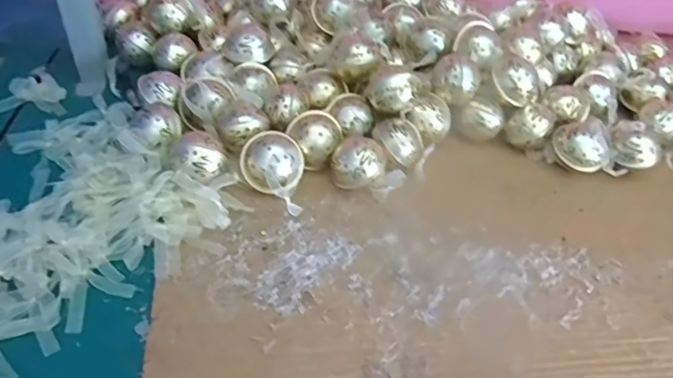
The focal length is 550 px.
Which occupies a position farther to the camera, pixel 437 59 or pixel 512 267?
pixel 437 59

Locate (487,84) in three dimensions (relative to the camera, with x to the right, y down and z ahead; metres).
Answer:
(0.177, -0.123, 0.647)

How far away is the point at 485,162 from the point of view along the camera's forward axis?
62.7 centimetres

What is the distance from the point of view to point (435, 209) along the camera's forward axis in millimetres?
564

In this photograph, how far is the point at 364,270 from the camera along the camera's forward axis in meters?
0.502

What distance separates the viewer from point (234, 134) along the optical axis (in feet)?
1.856

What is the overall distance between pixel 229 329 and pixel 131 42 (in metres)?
0.409

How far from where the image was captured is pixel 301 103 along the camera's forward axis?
606 mm

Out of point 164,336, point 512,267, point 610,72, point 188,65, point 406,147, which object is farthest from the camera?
point 610,72

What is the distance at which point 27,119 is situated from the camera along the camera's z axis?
617mm

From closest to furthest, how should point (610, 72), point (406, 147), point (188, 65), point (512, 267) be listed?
point (512, 267) < point (406, 147) < point (188, 65) < point (610, 72)

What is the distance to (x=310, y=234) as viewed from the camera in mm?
526

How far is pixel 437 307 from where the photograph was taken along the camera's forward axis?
479 millimetres

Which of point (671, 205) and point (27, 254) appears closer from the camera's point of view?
point (27, 254)

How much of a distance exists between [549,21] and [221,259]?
50.0 cm

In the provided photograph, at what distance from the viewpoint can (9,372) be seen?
41.0 cm

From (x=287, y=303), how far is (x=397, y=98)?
0.251 m

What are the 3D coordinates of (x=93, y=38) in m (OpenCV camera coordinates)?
(-0.290, -0.180, 0.656)

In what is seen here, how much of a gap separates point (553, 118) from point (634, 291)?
0.212m

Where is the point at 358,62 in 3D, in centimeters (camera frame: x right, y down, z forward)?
(2.5, -14.2, 61.5)

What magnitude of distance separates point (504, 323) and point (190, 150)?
0.326 m

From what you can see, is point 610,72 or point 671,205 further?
point 610,72

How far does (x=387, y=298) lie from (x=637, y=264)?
0.259 metres
